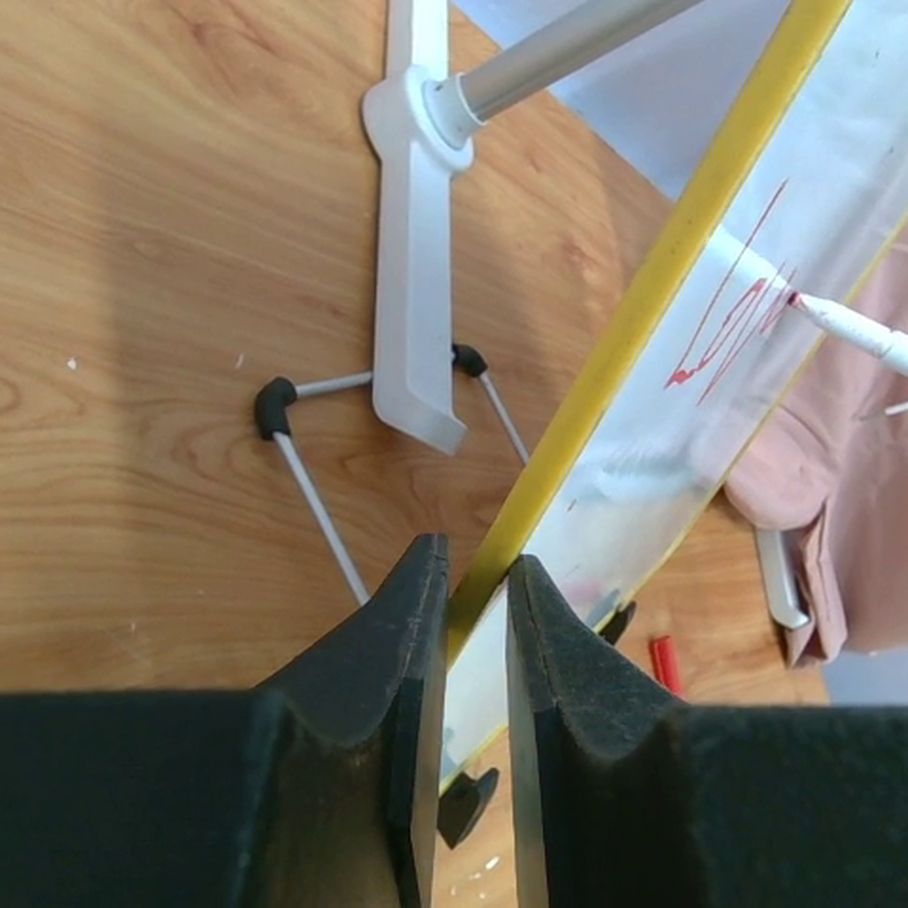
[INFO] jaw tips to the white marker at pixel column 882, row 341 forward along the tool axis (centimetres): 9.0
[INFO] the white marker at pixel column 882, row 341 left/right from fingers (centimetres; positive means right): 10.9
